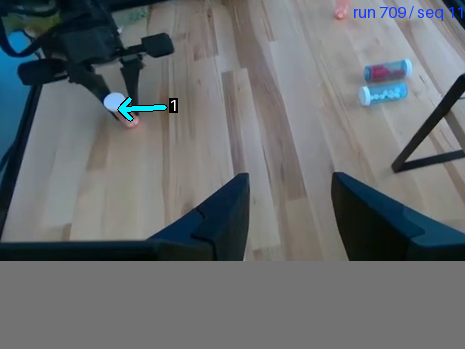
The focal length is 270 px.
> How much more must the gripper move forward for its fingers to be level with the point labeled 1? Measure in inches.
10.2
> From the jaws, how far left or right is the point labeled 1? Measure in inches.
left 8.4
